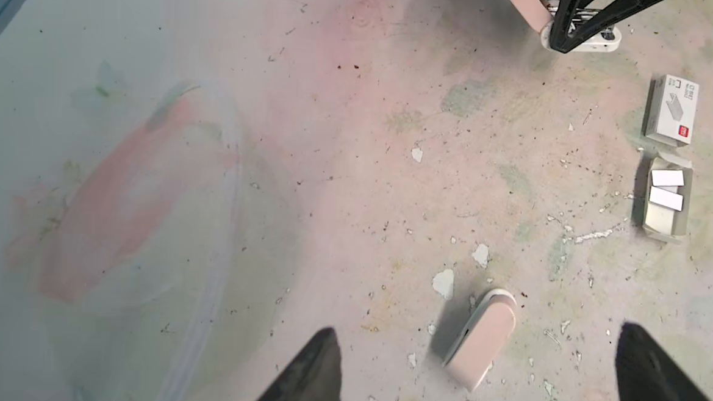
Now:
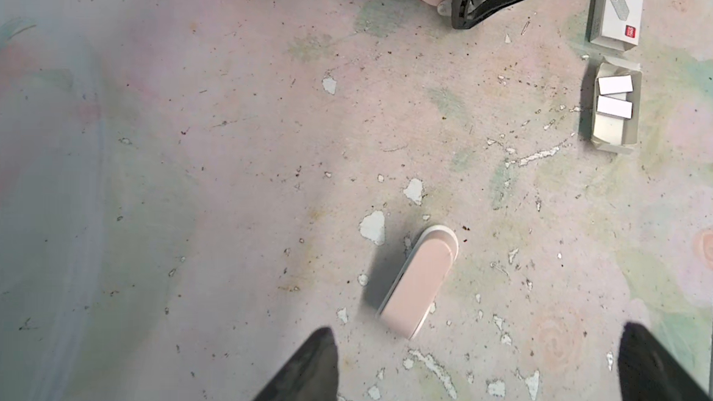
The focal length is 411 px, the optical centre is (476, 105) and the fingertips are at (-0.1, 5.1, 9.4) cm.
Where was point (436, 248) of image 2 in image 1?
[502, 311]
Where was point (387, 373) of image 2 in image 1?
out of view
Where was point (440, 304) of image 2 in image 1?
[496, 362]
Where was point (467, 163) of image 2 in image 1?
[528, 235]
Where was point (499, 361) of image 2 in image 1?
out of view
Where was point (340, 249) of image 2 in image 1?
[414, 299]
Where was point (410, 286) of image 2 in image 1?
[475, 342]
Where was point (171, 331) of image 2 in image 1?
[273, 351]
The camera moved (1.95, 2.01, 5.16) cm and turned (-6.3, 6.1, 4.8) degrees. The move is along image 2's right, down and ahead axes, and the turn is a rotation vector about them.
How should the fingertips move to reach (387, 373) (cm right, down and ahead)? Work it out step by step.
In image 1: out of view, so can't triangulate
Depth ≈ 26.3 cm
Right of the camera ≈ -5.6 cm
Down from the camera ≈ 15.9 cm
From the fingertips = (right, down, depth) - fingertips = (-5.6, 15.9, 26.3) - (-0.1, 5.1, 9.4) = (-5.5, 10.8, 16.9) cm
If I closed now, would that point be between the fingertips? no
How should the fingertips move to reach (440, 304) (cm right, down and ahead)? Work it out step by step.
In image 1: (496, 362)
Lens distortion: small
With the camera's turn undone = (496, 362) rotated by (6.3, -6.1, -4.8) degrees = (471, 302)
Shift in x = 471 - 440 = 31 px
Pixels from centre = 471 - 476 = -5 px
Depth = (focal length × move right - pixels from centre × move ahead) / shift = (411 × 1.95 - (-5) × 5.16) / 31 = (801.45 - (-25.8)) / 31 = 827.25 / 31 = 26.7 cm
Right of the camera ≈ -2.3 cm
Down from the camera ≈ 12.0 cm
From the fingertips = (right, down, depth) - fingertips = (-2.3, 12.0, 26.7) - (-0.1, 5.1, 9.4) = (-2.2, 6.9, 17.3) cm
If I closed now, would that point be between the fingertips? no
